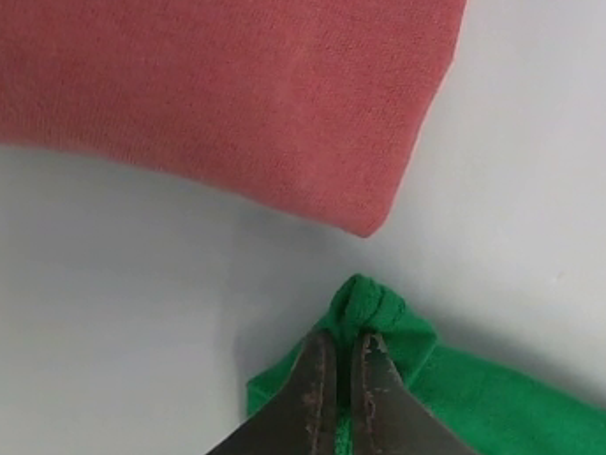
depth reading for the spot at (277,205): 13.8 centimeters
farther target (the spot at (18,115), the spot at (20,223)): the spot at (20,223)
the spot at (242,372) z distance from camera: 16.5 centimeters
